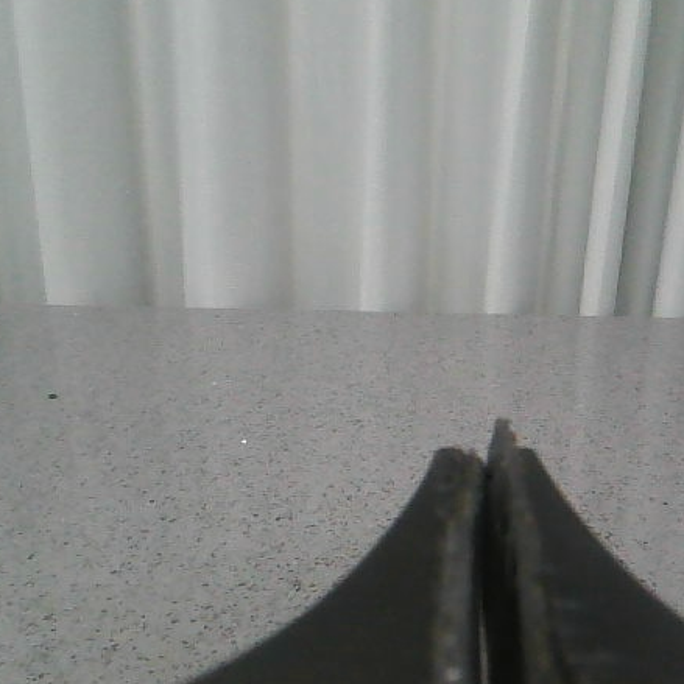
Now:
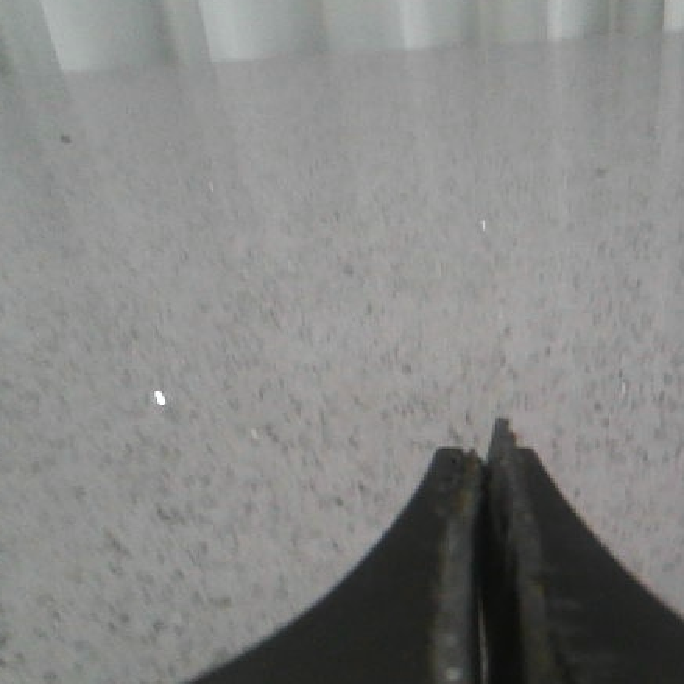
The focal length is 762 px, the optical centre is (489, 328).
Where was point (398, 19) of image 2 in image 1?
[357, 289]
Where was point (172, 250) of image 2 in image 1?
[147, 551]
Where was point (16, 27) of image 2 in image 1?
[12, 268]
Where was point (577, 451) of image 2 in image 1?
out of view
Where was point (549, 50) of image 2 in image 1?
[483, 329]
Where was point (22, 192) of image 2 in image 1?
[13, 467]
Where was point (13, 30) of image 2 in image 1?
[9, 270]
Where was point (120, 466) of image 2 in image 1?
out of view
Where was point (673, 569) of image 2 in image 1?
out of view
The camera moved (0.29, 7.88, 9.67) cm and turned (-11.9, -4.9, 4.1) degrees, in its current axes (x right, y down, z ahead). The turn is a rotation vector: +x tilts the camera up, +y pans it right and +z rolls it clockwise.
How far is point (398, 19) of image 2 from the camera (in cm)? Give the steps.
Same point in image 1: (357, 289)
Lens distortion: small
With the camera's turn undone = (357, 289) rotated by (11.9, 4.9, -4.1) degrees = (412, 135)
Disparity in y = 135 - 19 = 116 px
Pixels from centre = 135 - 328 = -193 px
Depth = (focal length · move down - pixels from centre · move ahead) / disparity = (762 · 7.88 - (-193) · 9.67) / 116 = (6004.56 - (-1866.31)) / 116 = 7870.87 / 116 = 67.9 cm
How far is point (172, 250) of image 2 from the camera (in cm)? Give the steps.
Same point in image 1: (147, 551)
Lens distortion: small
With the camera's turn undone = (147, 551) rotated by (11.9, 4.9, -4.1) degrees = (244, 402)
Disparity in y = 402 - 250 = 152 px
Pixels from centre = 402 - 328 = 74 px
Depth = (focal length · move down - pixels from centre · move ahead) / disparity = (762 · 7.88 - 74 · 9.67) / 152 = (6004.56 - 715.58) / 152 = 5288.98 / 152 = 34.8 cm
